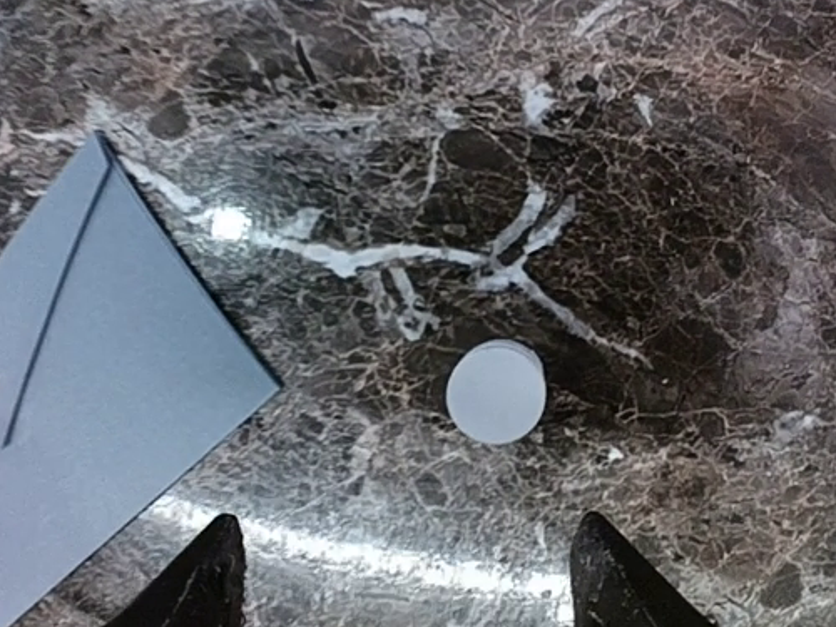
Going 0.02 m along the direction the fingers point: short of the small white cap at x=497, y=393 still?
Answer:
Yes
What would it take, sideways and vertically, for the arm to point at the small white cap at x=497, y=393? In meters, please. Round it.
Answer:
Shift 0.02 m to the right and 0.00 m up.
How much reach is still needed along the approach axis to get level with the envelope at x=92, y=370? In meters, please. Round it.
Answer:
About 0.07 m, forward only.
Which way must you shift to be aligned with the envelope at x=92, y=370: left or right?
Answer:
Looks like left.
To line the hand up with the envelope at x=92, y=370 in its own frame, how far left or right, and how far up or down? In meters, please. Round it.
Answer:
To center the envelope at x=92, y=370 on the tool axis, the gripper moves 0.11 m to the left and 0.02 m down.
